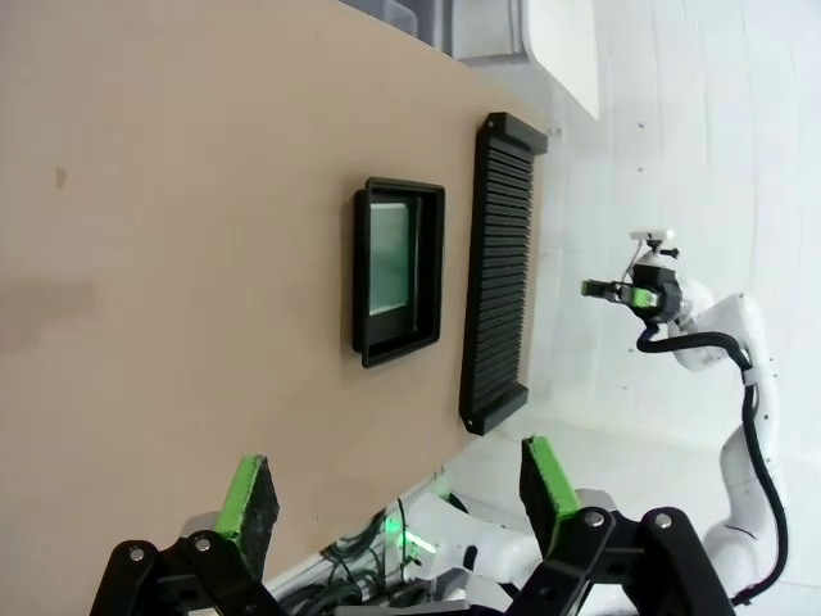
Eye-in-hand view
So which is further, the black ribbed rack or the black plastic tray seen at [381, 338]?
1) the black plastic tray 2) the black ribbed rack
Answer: 2
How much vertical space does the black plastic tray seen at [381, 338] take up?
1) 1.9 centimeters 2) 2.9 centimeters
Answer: 2
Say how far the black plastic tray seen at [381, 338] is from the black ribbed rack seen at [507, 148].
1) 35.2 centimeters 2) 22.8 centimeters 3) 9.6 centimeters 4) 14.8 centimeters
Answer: 1
